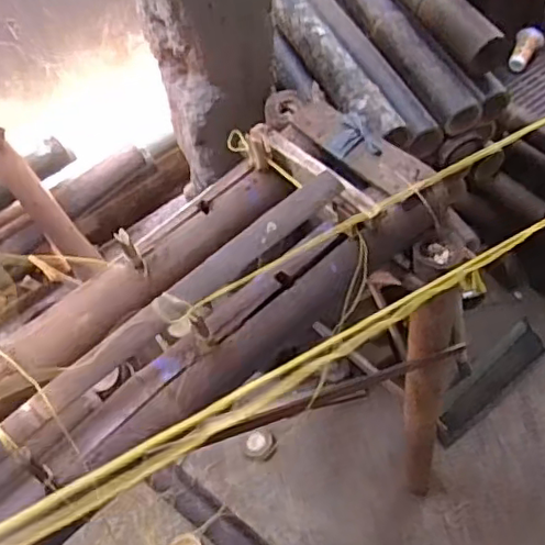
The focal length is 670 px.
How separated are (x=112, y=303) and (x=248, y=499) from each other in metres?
0.93

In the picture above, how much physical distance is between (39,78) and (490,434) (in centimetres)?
136.6

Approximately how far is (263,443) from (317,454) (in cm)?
12.5

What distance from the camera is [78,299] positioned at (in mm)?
680

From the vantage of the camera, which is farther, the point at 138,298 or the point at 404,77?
the point at 404,77

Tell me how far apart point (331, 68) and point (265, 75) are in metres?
0.10

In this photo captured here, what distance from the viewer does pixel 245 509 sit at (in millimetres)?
1485

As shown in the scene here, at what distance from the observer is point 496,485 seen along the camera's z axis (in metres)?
1.49

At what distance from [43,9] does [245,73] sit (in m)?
0.75

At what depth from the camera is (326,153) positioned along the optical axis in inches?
30.07

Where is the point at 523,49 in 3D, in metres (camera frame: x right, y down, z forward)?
(0.652, -0.578, 1.699)

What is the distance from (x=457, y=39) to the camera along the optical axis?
3.301ft

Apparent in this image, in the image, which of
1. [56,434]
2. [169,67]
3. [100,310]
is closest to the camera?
[56,434]

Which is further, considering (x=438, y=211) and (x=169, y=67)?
(x=169, y=67)

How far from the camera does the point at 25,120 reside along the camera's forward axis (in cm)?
166.3

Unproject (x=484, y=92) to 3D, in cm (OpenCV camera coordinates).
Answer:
(33.2, -28.2, 103.0)

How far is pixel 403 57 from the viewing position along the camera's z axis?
1.06 meters

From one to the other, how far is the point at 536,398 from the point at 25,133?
4.652 feet

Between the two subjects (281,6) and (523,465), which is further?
(523,465)

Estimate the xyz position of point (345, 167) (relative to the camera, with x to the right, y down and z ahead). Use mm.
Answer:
(83, -120, 753)

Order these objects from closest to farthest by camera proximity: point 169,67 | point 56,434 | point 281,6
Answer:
point 56,434
point 169,67
point 281,6

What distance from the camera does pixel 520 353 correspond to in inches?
63.52

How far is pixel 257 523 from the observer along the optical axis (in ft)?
4.83
